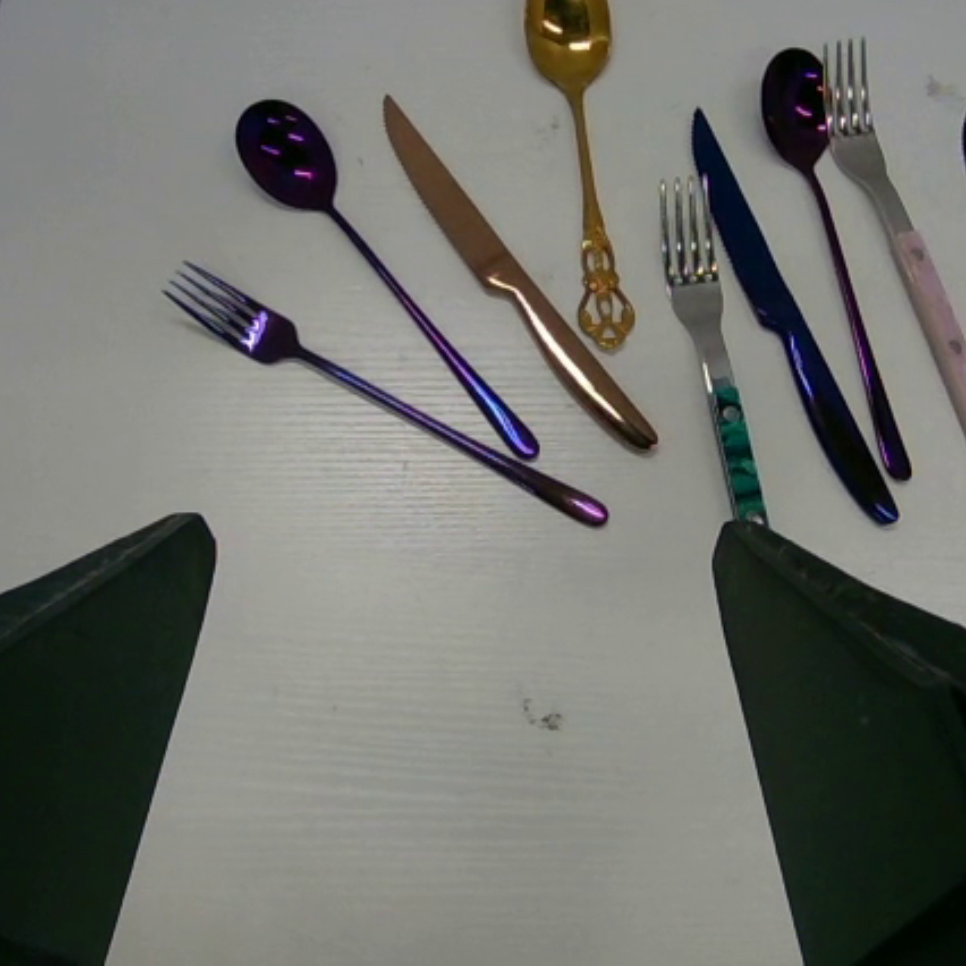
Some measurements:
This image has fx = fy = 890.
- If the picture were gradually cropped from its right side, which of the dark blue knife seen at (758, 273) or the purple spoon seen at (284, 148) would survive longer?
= the purple spoon
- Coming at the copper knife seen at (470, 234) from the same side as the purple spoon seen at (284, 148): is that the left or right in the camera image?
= left
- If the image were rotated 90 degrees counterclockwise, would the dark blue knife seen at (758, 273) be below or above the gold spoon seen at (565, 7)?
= above
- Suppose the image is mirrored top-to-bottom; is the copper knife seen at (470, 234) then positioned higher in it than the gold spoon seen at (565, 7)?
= yes
